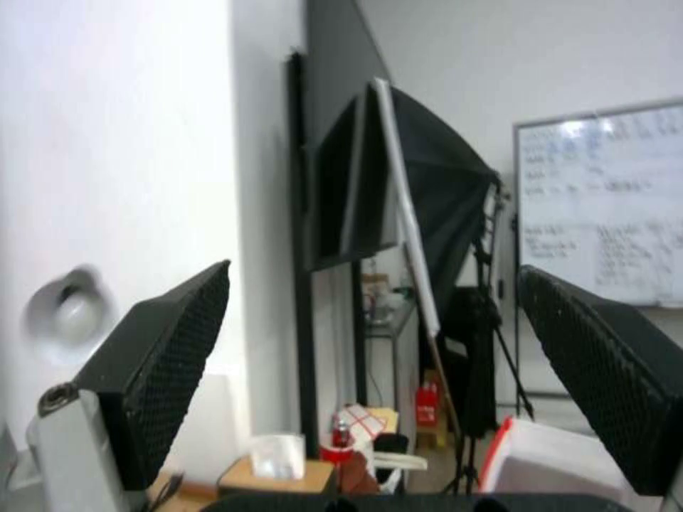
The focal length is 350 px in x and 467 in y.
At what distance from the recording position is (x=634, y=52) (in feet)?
6.532

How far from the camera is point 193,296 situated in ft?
0.317

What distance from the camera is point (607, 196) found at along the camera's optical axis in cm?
195.4

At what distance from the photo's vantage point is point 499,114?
2.272m

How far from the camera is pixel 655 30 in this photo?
6.411ft

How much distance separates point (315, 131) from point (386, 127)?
18.86 inches

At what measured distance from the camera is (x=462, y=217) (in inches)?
47.13

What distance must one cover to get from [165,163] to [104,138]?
0.212m

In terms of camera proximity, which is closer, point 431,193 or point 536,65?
point 431,193

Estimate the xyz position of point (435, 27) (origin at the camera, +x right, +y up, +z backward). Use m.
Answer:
(0.663, 1.201, -2.389)

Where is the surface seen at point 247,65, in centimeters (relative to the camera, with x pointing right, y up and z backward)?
(-23.1, 35.2, -84.6)

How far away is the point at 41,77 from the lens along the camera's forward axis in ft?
3.181

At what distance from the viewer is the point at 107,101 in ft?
2.953

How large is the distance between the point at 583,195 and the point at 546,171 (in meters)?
0.228

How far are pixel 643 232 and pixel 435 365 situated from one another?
138.6 cm

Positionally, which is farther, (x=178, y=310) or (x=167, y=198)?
(x=167, y=198)

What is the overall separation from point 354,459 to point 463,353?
1.507 m

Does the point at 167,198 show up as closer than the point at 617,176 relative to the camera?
Yes

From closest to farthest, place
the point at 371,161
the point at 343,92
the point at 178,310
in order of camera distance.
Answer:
the point at 178,310, the point at 343,92, the point at 371,161

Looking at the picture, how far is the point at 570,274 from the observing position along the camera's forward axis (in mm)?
2058

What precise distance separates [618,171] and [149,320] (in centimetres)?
248.4

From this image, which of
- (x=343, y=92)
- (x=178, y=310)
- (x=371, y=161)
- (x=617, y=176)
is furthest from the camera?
(x=617, y=176)

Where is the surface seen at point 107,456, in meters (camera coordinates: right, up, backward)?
(-0.045, -0.029, -0.066)
